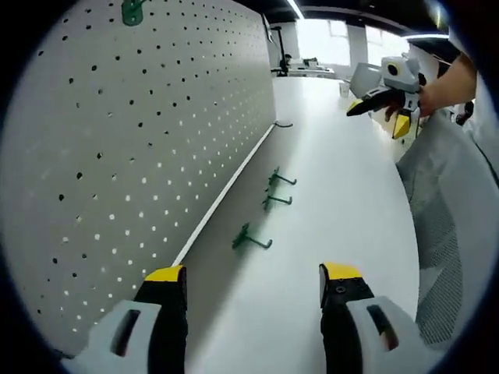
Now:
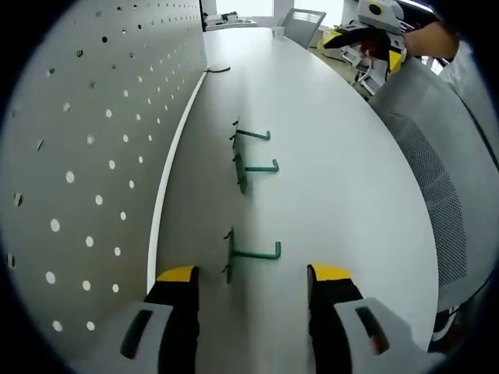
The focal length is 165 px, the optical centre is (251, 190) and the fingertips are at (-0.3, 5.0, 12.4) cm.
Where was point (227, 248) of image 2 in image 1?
[241, 231]
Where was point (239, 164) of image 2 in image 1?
[267, 193]
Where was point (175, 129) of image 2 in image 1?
[231, 175]
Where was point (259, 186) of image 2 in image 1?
[275, 210]
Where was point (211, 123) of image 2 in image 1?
[262, 169]
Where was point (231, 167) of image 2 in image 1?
[263, 195]
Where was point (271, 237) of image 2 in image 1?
[269, 236]
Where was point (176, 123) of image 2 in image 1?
[233, 170]
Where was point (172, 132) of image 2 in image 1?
[228, 176]
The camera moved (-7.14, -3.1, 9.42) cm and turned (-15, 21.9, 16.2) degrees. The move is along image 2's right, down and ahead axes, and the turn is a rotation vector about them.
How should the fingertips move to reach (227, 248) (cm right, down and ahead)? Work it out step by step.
In image 1: (241, 231)
Lens distortion: small
Corrected for the turn = (241, 231) rotated by (15, -21.9, -16.2) degrees = (182, 199)
Disparity in y = 199 - 248 = -49 px
Pixels from centre = 199 - 190 = 9 px
Depth = (focal length * move down - pixels from centre * move ahead) / disparity = (165 * (-3.1) - 9 * 9.42) / (-49) = (-511.5 - 84.78) / (-49) = -596.28 / (-49) = 12.2 cm
Right of the camera ~ -1.9 cm
Down from the camera ~ 4.5 cm
Offset = (right, down, depth) - fingertips = (-1.9, 4.5, 12.2) - (-0.3, 5.0, 12.4) = (-1.6, -0.5, -0.2) cm
Between the fingers? yes
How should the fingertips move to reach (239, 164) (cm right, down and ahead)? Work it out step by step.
In image 1: (267, 193)
Lens distortion: small
Corrected for the turn = (267, 193) rotated by (15, -21.9, -16.2) degrees = (196, 153)
Disparity in x = 196 - 239 = -43 px
Pixels from centre = 196 - 251 = -55 px
Depth = (focal length * move right - pixels from centre * move ahead) / disparity = (165 * (-7.14) - (-55) * 9.42) / (-43) = (-1178.1 - (-518.1)) / (-43) = -660 / (-43) = 15.3 cm
Right of the camera = (x - centre x) * depth / focal length = (239 - 251) * 15.3 / 165 = -1.1 cm
Down from the camera = (y - centre y) * depth / focal length = (164 - 190) * 15.3 / 165 = -2.4 cm
Offset = (right, down, depth) - fingertips = (-1.1, -2.4, 15.3) - (-0.3, 5.0, 12.4) = (-0.8, -7.4, 2.9) cm
Between the fingers? no
